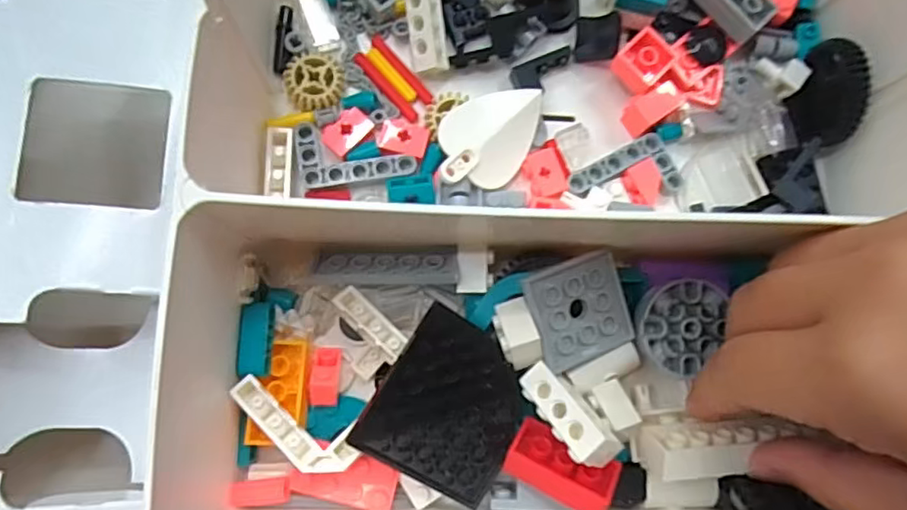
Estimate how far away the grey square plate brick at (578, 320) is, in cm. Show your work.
Opposite edges: (561, 262), (591, 360)
Physical size ≈ 3.2 cm
Apparent size = √((591 - 561)² + (360 - 262)²) = 102 px
Focal length ≈ 600 px
Distance = focal length · physical size / apparent size = 600 · 3.2 / 102 = 18.8 cm
